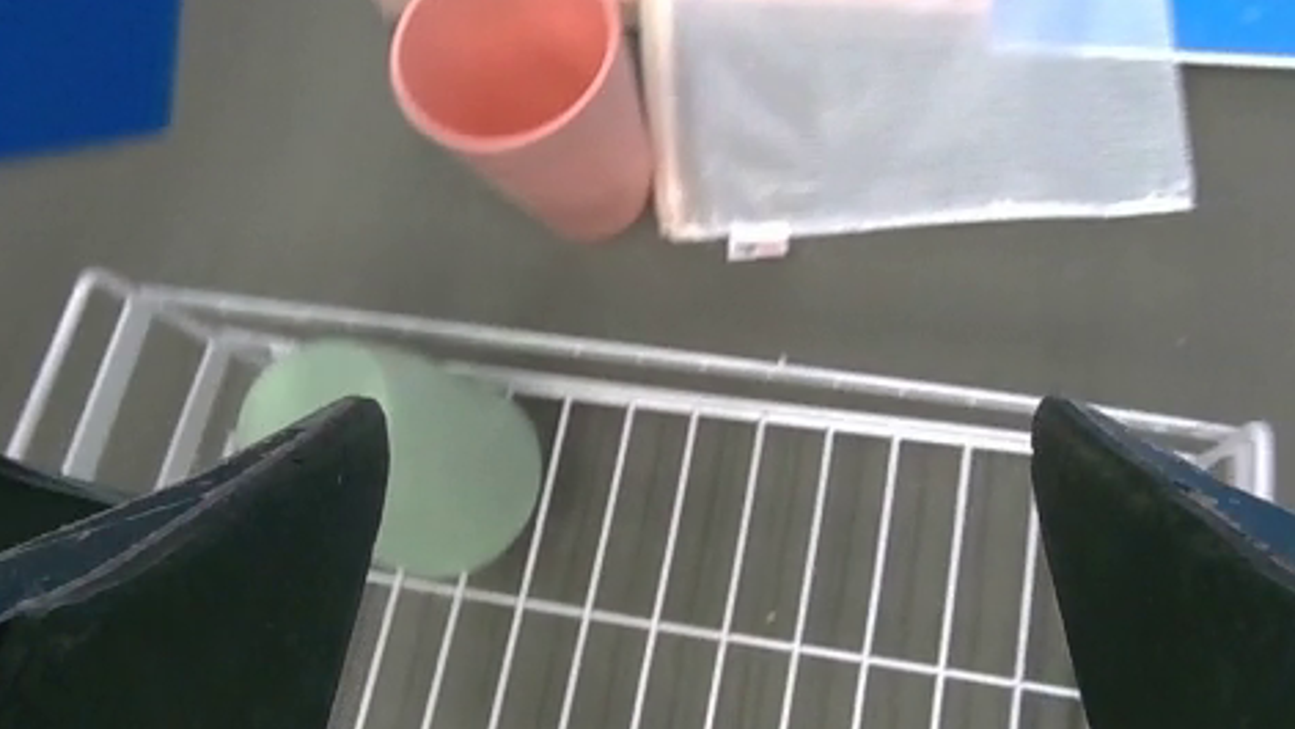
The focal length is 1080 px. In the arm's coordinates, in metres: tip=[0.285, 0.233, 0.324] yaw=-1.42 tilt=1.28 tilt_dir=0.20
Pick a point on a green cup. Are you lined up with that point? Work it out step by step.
Green cup: at (468, 460)
Where the gripper would land if lowered vertically: (836, 625)
Error right in the image: about -0.120 m
Error up in the image: about 0.045 m
Image right, in the arm's axes = (cos(yaw), sin(yaw)) = (cos(-1.42), sin(-1.42)) = (0.150, -0.989)
Image up, in the arm's axes = (-sin(yaw), cos(yaw)) = (0.989, 0.150)
Move = error right * image right + error up * image up = -0.120 * (0.150, -0.989) + 0.045 * (0.989, 0.150) = (0.027, 0.125) m
New position = tip + move = (0.285, 0.233) + (0.027, 0.125) = (0.312, 0.358) m
Length of the move = sqrt(0.027^2 + 0.125^2) = 0.128 m
Lined up (within 0.02 m)? 0.128 >= 0.02, so no
